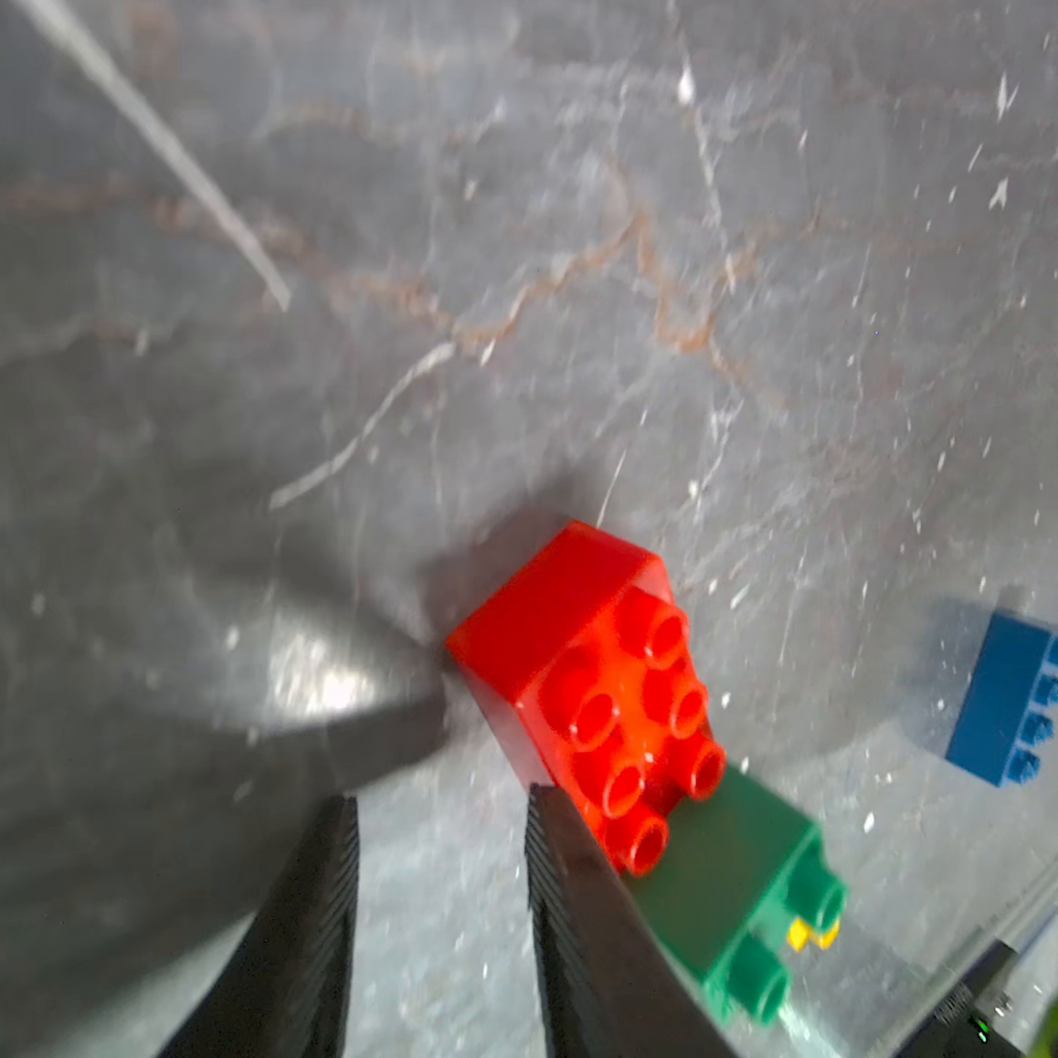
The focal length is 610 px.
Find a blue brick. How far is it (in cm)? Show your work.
Location: (1014, 682)
Edge pixels: (986, 781), (1039, 625)
Size in pixels = sqrt((1039 - 986)^2 + (781 - 625)^2) = 165 px
Actual size ≈ 6.4 cm
Depth = focal length * actual size / size in pixels = 610 * 6.4 / 165 = 23.7 cm
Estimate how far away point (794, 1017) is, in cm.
23.2
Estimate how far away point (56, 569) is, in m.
0.068
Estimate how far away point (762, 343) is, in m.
0.128
